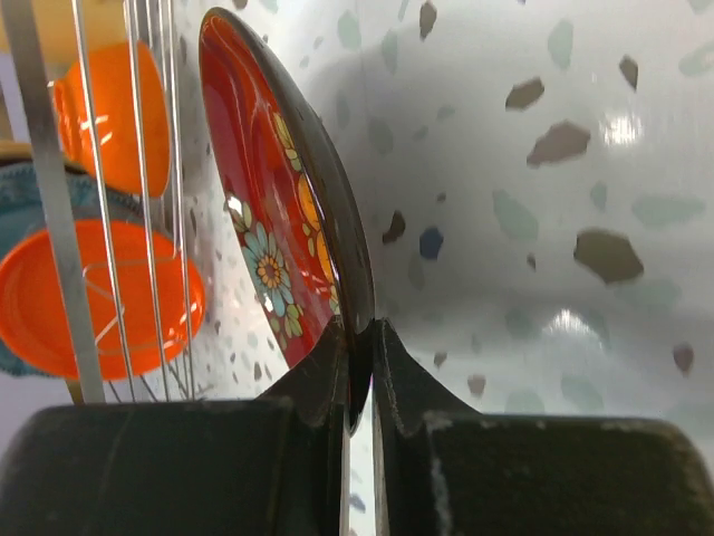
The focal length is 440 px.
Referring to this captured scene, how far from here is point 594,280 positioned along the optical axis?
0.140m

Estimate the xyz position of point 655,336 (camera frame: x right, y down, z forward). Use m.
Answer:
(0.086, 0.018, 0.129)

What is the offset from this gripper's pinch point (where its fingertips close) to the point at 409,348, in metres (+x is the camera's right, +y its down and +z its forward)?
(0.023, 0.018, 0.063)

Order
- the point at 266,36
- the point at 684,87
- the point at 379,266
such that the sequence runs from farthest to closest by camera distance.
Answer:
the point at 266,36
the point at 379,266
the point at 684,87

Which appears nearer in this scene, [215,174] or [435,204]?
[435,204]

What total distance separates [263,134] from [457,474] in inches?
6.42

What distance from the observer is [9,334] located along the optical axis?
0.331 metres

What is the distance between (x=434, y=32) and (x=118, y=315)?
0.284 meters

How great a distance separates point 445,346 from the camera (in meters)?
0.194

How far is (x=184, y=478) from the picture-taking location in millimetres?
31

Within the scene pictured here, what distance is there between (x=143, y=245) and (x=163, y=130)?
90 millimetres

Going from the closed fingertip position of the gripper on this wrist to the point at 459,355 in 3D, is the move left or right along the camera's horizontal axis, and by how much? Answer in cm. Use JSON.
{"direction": "right", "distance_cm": 4.2}

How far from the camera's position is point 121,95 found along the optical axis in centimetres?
29.1

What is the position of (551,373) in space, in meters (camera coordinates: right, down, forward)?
(0.067, 0.036, 0.158)

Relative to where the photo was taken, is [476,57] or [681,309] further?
[476,57]

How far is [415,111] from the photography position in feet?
0.587

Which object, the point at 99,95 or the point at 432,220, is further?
the point at 99,95

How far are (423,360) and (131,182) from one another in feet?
0.833

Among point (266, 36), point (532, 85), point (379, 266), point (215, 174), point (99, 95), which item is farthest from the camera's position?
point (215, 174)

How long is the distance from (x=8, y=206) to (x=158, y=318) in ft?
0.489

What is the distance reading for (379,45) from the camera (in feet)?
0.610

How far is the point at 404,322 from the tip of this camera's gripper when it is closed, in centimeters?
6.5

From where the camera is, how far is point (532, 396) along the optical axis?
0.545 feet

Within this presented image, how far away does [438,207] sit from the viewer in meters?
0.180

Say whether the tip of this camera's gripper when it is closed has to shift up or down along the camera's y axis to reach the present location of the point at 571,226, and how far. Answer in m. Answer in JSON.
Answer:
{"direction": "up", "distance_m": 0.034}

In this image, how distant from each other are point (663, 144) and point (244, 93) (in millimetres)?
139

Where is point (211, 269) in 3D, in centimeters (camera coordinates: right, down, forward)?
(-13.6, -0.5, 38.5)
